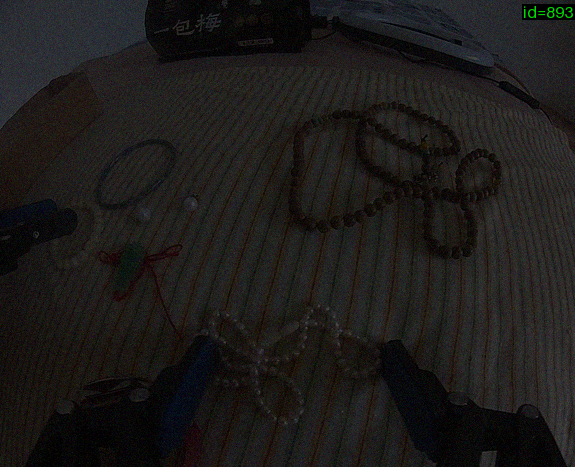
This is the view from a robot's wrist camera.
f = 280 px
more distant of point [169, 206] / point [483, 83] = Point [483, 83]
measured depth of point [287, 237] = 137 millimeters
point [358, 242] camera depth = 133 millimeters
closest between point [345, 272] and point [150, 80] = Point [345, 272]
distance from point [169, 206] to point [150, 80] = 264 millimeters
